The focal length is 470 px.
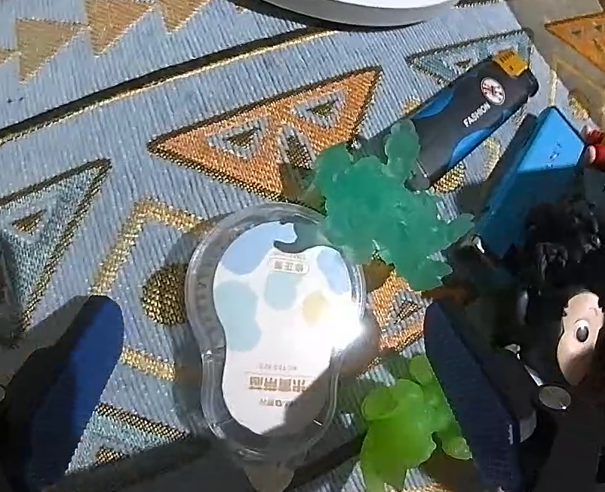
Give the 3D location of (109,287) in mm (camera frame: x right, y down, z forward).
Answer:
(-54, 13, 122)

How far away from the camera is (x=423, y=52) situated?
6.63 inches

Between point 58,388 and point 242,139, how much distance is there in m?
0.093

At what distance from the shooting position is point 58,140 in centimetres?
12.4

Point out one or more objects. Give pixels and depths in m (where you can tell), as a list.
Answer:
- blue-black lighter (473, 116): 0.155 m
- clear correction-tape case (273, 331)
- blue box (533, 188): 0.155 m
- black-haired doll (582, 286): 0.121 m

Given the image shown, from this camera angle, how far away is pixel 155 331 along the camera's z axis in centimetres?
12.4

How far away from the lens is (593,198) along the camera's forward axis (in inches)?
6.45

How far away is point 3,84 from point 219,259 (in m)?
0.092

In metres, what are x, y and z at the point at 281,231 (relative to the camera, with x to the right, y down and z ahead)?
(-0.006, -0.004, 0.122)

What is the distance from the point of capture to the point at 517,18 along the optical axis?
0.192m

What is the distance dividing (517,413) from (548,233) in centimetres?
7.6

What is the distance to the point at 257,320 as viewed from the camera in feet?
0.381

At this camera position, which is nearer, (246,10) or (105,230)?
(105,230)

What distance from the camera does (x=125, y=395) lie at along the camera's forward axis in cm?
11.8

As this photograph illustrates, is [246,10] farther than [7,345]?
Yes

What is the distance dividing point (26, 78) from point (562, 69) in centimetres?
23.5

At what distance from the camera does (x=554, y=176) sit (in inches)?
6.31

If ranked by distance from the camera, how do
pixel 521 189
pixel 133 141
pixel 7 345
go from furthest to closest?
pixel 521 189, pixel 133 141, pixel 7 345
